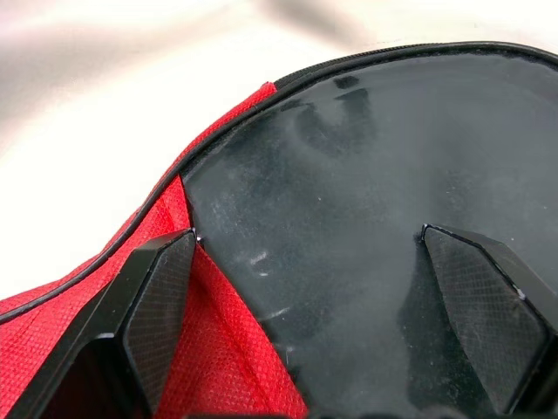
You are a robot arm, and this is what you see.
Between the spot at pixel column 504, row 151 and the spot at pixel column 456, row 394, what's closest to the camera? the spot at pixel column 456, row 394
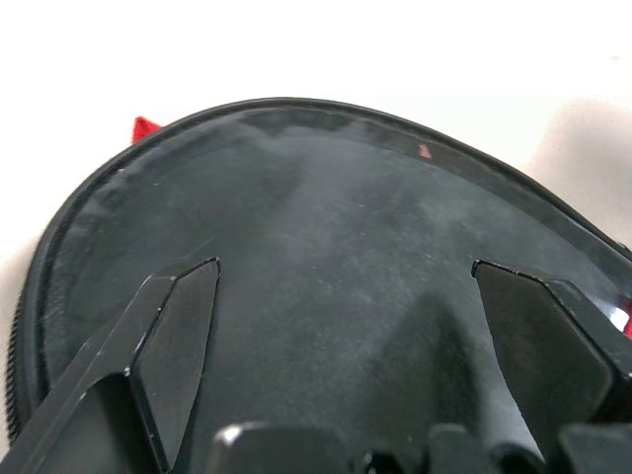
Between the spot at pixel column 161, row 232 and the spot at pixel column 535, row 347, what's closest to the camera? the spot at pixel column 535, row 347
